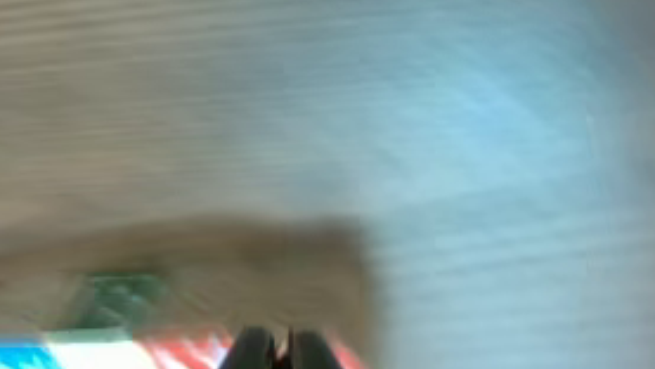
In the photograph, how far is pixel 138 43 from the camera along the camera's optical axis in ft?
0.63

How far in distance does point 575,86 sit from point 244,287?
4.68 inches

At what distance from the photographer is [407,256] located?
0.23 meters

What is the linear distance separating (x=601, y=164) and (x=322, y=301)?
9.4 centimetres

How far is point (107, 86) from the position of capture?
20.2 centimetres

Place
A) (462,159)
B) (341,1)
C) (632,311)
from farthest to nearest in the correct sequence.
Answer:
(632,311) → (462,159) → (341,1)

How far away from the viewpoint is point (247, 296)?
0.25 meters

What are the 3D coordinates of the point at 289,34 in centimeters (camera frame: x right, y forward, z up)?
(-0.9, 18.4, 3.7)

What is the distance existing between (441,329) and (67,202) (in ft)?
0.40

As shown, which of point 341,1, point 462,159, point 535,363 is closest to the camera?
point 341,1

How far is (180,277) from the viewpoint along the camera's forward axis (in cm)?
24.7

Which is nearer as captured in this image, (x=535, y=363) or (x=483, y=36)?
(x=483, y=36)

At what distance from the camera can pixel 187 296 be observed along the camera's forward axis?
0.25 m

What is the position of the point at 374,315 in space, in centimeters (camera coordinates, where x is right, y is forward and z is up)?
(1.4, 24.6, -4.0)

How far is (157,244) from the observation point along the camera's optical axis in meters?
0.24

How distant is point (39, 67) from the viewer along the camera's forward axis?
20.1 centimetres

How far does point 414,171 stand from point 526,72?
0.04 metres

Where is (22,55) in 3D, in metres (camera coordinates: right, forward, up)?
(-0.082, 0.198, 0.034)

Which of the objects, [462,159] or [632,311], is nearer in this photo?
[462,159]

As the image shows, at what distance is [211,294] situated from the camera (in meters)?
0.25

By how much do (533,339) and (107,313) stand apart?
12.9cm

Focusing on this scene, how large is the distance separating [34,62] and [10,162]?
0.04 m

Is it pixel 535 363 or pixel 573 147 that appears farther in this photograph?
pixel 535 363
